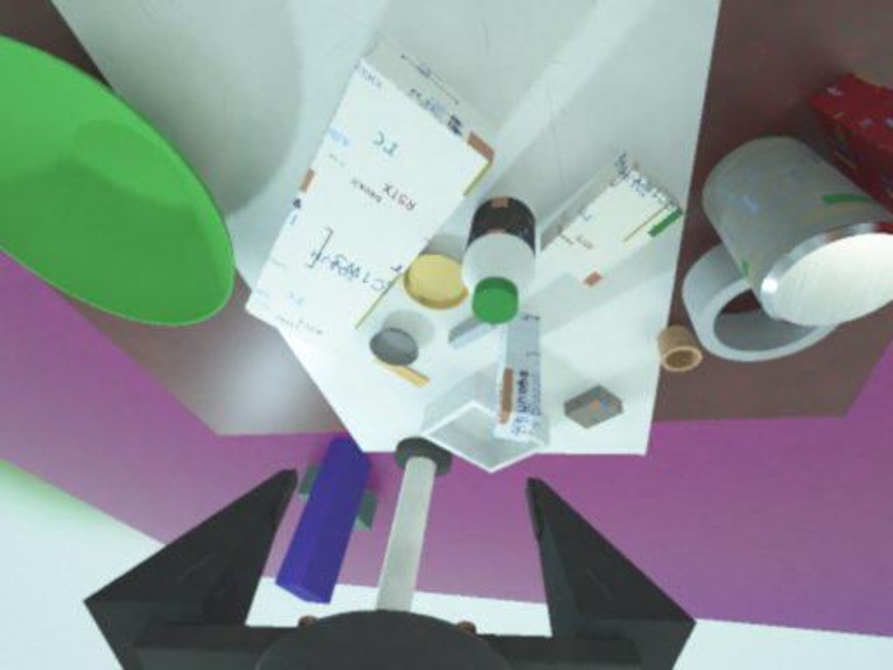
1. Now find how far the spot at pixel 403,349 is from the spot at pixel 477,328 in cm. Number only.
11
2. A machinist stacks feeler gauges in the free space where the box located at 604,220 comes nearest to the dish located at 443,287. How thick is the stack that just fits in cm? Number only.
7
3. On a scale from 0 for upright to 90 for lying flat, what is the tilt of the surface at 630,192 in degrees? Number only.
90
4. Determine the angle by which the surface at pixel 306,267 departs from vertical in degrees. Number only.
90
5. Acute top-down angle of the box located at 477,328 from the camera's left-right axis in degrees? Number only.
44
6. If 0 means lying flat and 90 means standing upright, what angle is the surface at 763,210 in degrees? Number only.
90
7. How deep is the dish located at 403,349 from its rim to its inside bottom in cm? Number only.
1
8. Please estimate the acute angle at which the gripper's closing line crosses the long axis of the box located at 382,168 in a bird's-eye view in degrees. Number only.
56
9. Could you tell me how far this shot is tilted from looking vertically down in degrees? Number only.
45
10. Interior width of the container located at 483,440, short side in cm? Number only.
9
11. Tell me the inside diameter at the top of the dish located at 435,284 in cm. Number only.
6
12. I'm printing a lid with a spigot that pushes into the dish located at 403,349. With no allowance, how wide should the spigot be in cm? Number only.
6
